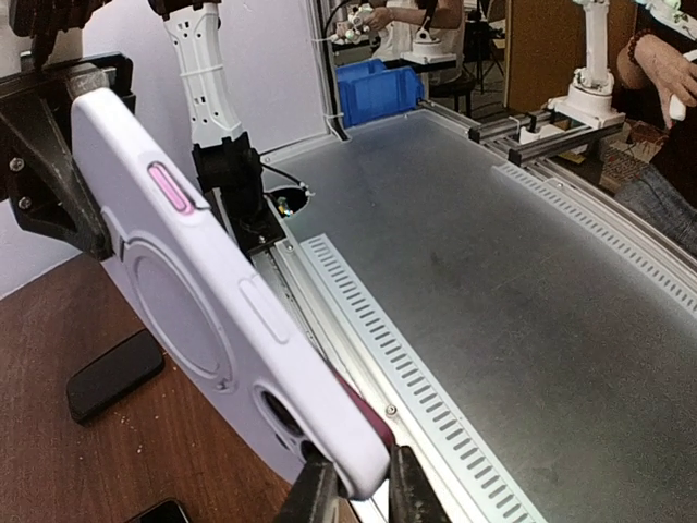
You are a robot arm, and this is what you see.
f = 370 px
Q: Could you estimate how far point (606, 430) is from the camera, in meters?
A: 0.273
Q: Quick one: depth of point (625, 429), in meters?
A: 0.268
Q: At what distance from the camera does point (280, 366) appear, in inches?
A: 3.3
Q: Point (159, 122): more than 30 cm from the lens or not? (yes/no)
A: Yes.
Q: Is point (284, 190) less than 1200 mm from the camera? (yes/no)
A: Yes.
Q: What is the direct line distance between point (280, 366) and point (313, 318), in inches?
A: 13.3
